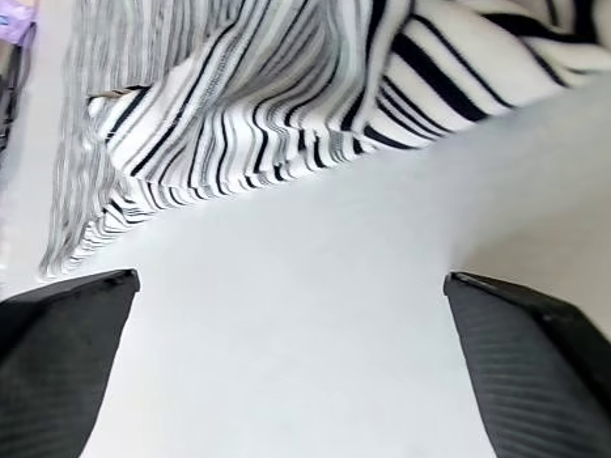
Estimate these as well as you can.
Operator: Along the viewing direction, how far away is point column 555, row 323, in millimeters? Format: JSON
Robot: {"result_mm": 60}
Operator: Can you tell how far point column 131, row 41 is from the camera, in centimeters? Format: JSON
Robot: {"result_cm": 29.4}
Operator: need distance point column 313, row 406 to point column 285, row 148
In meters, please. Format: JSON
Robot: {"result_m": 0.092}
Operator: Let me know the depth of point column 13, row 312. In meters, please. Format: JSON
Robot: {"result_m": 0.061}
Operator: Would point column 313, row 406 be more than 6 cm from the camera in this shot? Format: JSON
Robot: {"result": true}
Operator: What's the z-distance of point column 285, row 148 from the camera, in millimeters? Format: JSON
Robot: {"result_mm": 148}
